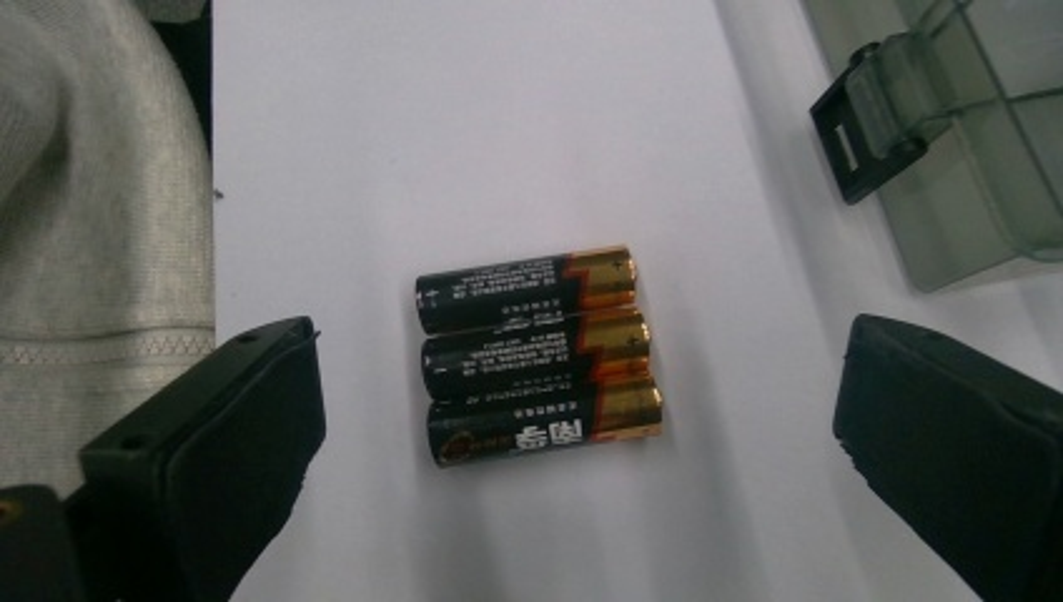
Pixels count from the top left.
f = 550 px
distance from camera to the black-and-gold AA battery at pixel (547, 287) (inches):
4.7
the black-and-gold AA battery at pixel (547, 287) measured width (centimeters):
1.2
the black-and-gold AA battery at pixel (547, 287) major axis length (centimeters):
4.9
